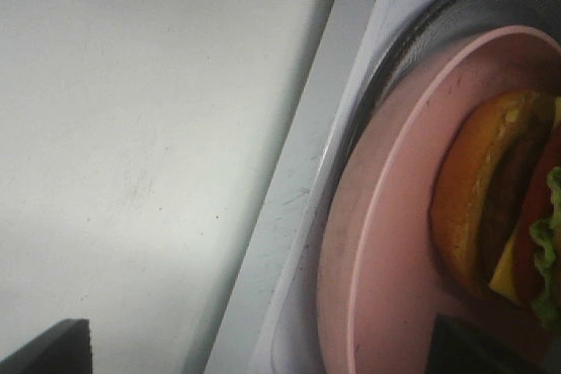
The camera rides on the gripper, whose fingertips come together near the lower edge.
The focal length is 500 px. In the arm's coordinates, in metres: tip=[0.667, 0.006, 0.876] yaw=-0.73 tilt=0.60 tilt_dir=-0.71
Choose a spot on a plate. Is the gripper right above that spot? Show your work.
Plate: pixel (382, 275)
Where the gripper would land: (96, 217)
Error right in the image ≈ 0.119 m
Error up in the image ≈ -0.037 m
Image right, in the arm's axes = (cos(yaw), sin(yaw)) = (cos(-0.73), sin(-0.73)) = (0.745, -0.667)
Image up, in the arm's axes = (-sin(yaw), cos(yaw)) = (0.667, 0.745)
Move = error right · image right + error up · image up = 0.119 · (0.745, -0.667) + (-0.037) · (0.667, 0.745) = (0.064, -0.107) m
Target = tip + move = (0.667, 0.006) + (0.064, -0.107) = (0.731, -0.101) m
Length of the move = √(0.064² + (-0.107)²) = 0.125 m
Lined up (within 0.02 m)? 0.125 ≥ 0.02, so no
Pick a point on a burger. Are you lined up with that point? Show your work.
Burger: pixel (503, 203)
Where the gripper would land: (96, 217)
Error right in the image ≈ 0.152 m
Error up in the image ≈ 0.004 m
Image right, in the arm's axes = (cos(yaw), sin(yaw)) = (cos(-0.73), sin(-0.73)) = (0.745, -0.667)
Image up, in the arm's axes = (-sin(yaw), cos(yaw)) = (0.667, 0.745)
Move = error right · image right + error up · image up = 0.152 · (0.745, -0.667) + 0.004 · (0.667, 0.745) = (0.116, -0.098) m
Target = tip + move = (0.667, 0.006) + (0.116, -0.098) = (0.783, -0.092) m
Length of the move = √(0.116² + (-0.098)²) = 0.152 m
Lined up (within 0.02 m)? 0.152 ≥ 0.02, so no
